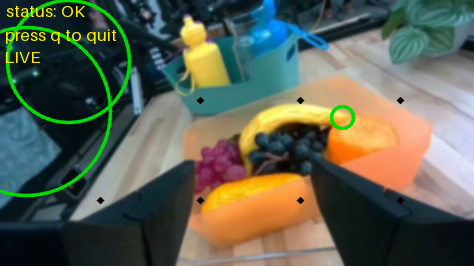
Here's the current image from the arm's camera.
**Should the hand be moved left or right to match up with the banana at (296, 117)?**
right

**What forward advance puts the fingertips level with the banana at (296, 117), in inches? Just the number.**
7.5

